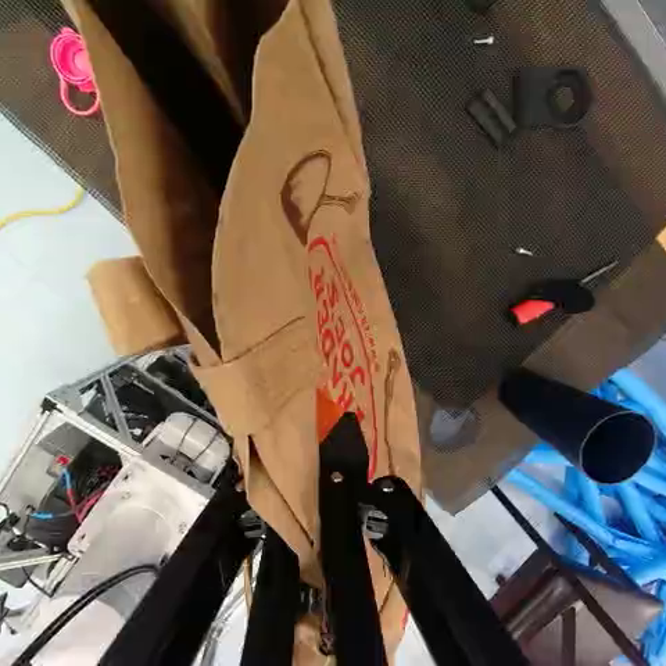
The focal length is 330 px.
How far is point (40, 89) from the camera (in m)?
0.39
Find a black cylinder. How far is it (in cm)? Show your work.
Position in the image: (579, 423)
Edge pixels: (561, 451), (586, 394)
Size in pixels = sqrt((586 - 561)**2 + (451 - 394)**2) = 62 px
Real size ~ 7.4 cm
Distance = focal length * real size / size in pixels = 330 * 7.4 / 62 = 39.4 cm
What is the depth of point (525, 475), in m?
1.10
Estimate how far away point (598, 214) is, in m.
0.45
